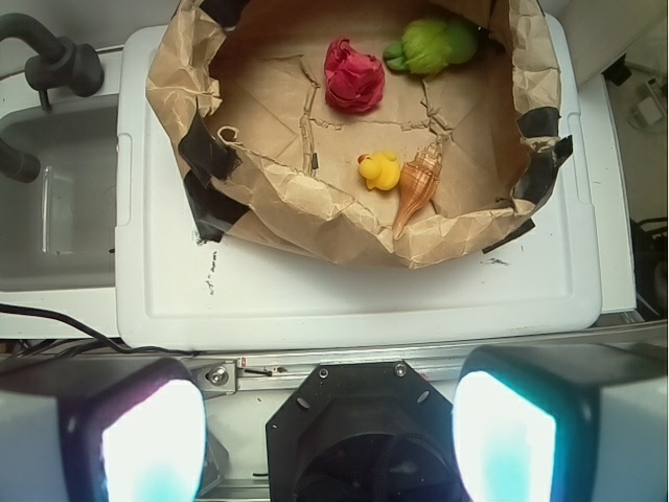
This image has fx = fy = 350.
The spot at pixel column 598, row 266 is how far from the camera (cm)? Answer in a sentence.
Its depth is about 27.2cm.

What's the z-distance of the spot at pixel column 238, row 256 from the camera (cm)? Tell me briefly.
Estimated at 28.7cm.

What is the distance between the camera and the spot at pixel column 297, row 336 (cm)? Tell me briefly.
27.7cm from the camera.

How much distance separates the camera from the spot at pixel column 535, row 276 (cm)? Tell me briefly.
27.4cm or so.

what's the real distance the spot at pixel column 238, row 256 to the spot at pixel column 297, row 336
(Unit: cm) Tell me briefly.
~8.1cm

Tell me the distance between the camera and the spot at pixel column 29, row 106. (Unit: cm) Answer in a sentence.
I'd say 31.2cm.

